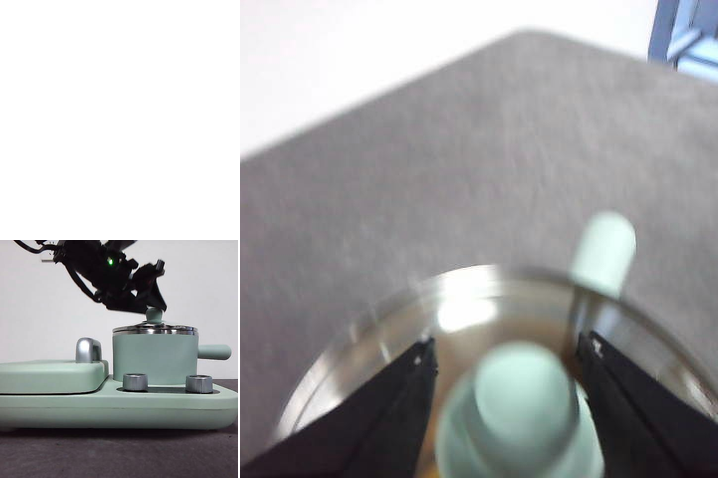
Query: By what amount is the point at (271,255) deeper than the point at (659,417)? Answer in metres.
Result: 0.343
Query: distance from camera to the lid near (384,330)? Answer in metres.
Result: 0.188
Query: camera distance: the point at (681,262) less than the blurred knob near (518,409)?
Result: no
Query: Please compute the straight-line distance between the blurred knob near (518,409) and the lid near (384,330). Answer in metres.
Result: 0.086
